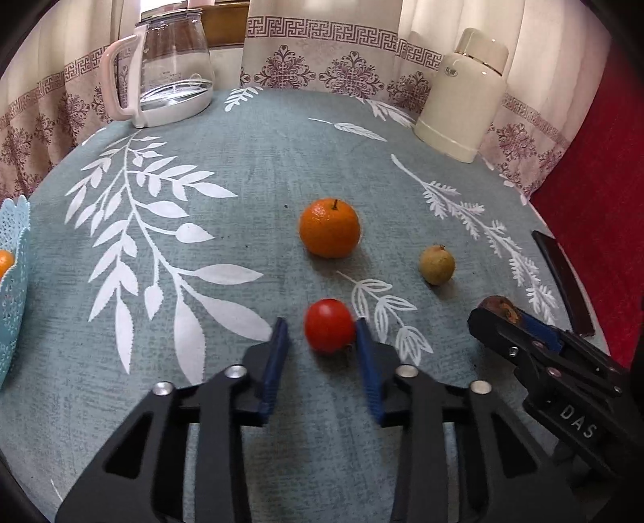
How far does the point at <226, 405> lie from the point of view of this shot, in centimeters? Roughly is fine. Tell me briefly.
The point at <226, 405> has a depth from the camera of 6 centimeters.
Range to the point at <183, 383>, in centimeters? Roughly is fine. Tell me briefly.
From where the picture was taken, the point at <183, 383> is about 10 centimeters away.
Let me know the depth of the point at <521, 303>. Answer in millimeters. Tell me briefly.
The camera is separated from the point at <521, 303> by 170 millimeters.
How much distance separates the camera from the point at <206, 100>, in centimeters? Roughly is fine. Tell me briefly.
The range from the camera to the point at <206, 100> is 31 centimeters.
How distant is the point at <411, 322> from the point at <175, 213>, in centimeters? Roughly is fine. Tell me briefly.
The Euclidean distance from the point at <175, 213> to the point at <411, 322> measures 19 centimeters.
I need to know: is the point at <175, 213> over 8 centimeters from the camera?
Yes.
